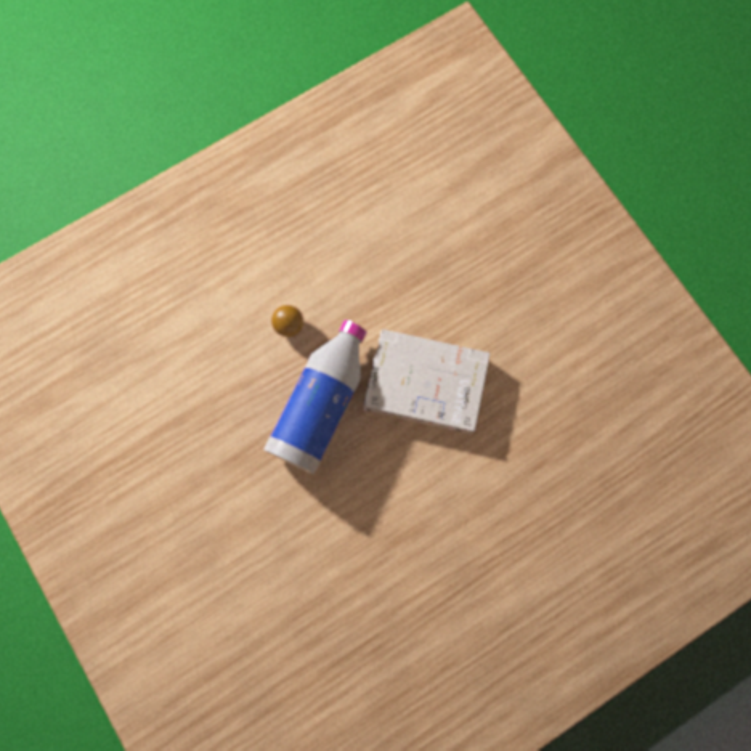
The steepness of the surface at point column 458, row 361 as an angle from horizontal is 0°.
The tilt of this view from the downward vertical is 12°.
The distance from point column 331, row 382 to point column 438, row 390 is 12.2 centimeters.
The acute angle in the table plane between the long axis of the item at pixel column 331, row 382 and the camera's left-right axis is 65°.
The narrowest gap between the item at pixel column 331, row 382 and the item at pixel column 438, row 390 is 1.1 centimeters.
